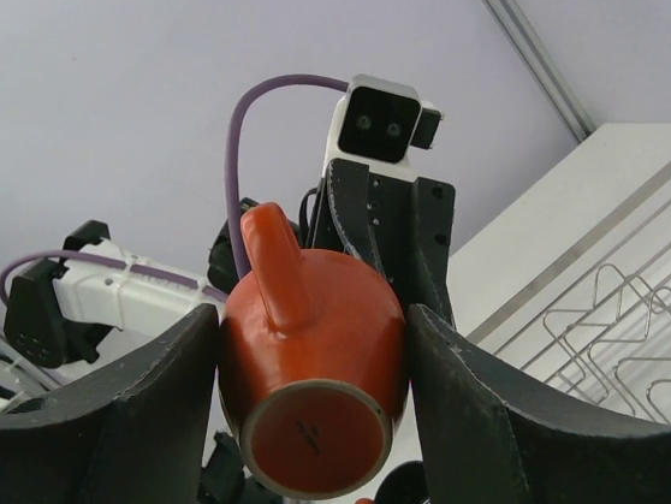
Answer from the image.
the depth at the point at (337, 27) in centimeters? Approximately 76.0 centimetres.
Could you check which is nearer to the camera, the point at (130, 295) or the point at (328, 403)? The point at (328, 403).
Need depth of the point at (126, 487) from the camera. [centimeters] Approximately 7.1 centimetres.
